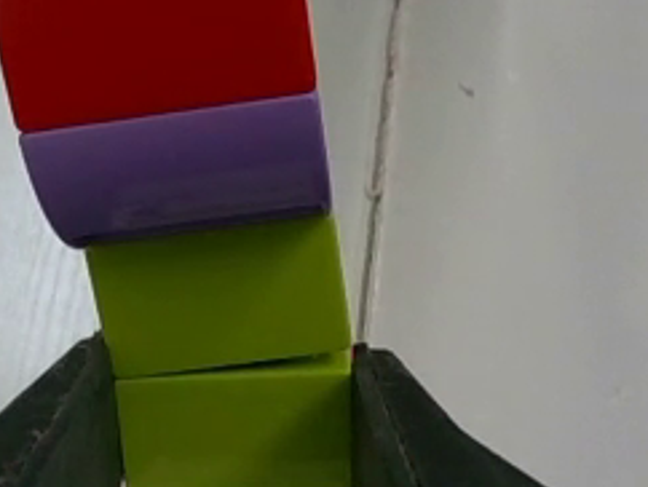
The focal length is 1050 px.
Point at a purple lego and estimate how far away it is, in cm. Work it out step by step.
Pixel: (242, 161)
Edges: (39, 192), (325, 152)
Apparent span = √((325 − 39)² + (192 − 152)²) = 289 px
Actual span ≈ 3.1 cm
Depth = focal length × actual span / apparent span = 1050 × 3.1 / 289 = 11.3 cm
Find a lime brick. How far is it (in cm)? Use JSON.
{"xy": [261, 429], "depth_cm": 13.9}
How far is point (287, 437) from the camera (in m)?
0.139
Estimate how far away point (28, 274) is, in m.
0.336
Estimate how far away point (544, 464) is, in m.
0.454
